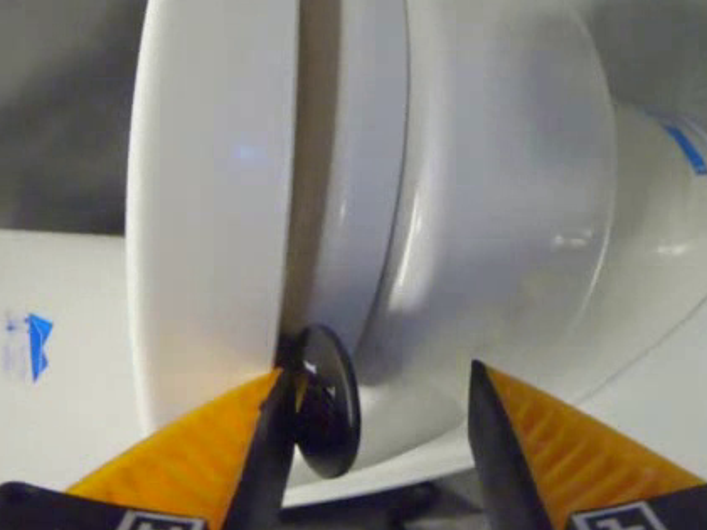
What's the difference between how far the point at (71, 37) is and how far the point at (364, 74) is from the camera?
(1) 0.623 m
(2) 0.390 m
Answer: 2
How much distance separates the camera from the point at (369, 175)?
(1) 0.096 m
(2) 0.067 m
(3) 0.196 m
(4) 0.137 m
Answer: 4
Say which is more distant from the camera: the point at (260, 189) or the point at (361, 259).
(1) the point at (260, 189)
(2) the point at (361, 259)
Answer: 2
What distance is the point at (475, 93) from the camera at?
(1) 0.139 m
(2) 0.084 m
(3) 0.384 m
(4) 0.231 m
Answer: 1
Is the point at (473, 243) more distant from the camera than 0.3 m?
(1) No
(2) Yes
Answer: 1
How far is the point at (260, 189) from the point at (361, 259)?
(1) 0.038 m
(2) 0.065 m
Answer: 1
